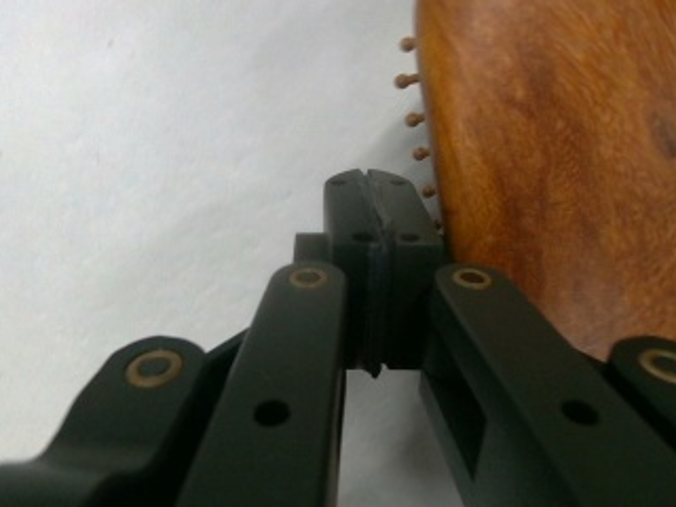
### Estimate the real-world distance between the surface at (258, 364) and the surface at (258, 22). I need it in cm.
10.5 cm.

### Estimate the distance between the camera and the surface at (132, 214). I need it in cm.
13.0 cm.

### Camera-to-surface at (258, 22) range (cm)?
12.8 cm.

